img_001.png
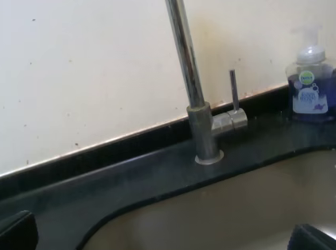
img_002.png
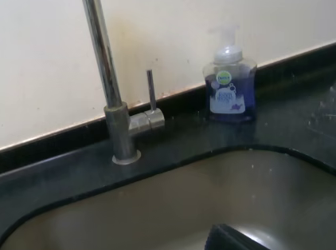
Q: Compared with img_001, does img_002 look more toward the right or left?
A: right
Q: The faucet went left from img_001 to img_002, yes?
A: yes
